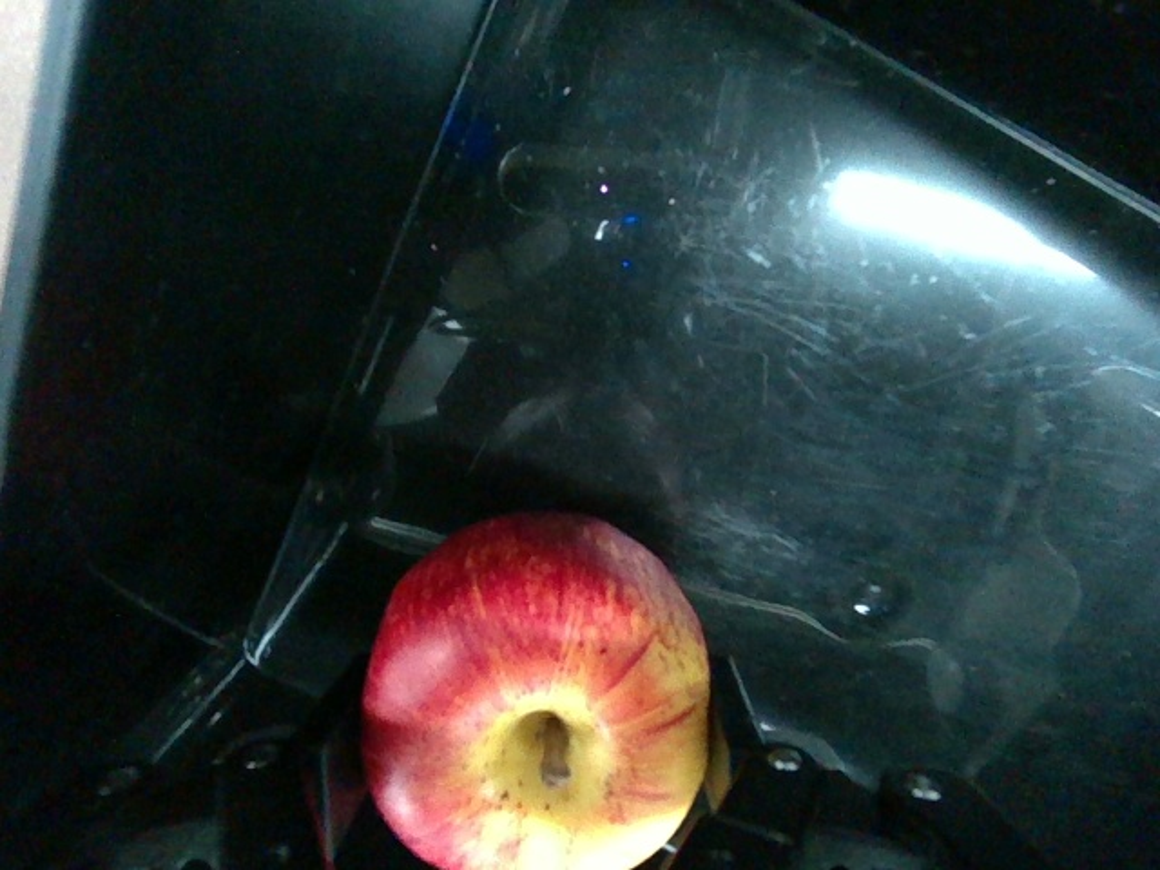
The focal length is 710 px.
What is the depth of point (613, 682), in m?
0.121
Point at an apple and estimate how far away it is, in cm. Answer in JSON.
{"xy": [537, 689], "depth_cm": 12.0}
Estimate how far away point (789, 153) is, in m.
0.154
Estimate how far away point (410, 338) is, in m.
0.172
